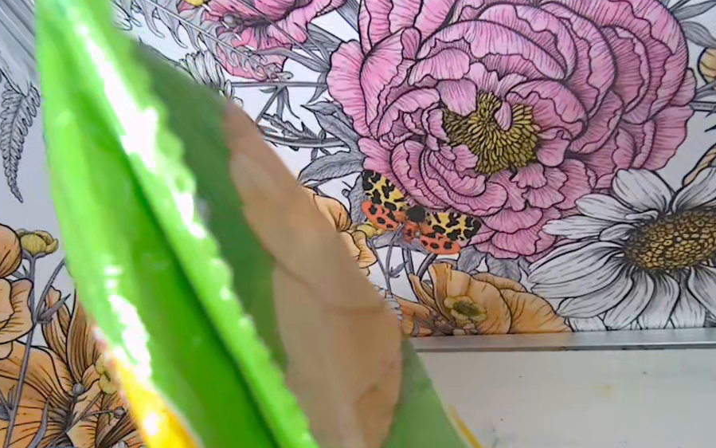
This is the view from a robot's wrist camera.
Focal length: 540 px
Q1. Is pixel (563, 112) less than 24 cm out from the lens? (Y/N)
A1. N

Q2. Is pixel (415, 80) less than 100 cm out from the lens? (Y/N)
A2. Y

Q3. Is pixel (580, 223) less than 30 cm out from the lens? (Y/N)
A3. N

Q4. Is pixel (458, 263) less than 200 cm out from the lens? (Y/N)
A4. Y

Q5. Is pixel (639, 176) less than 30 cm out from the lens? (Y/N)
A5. N

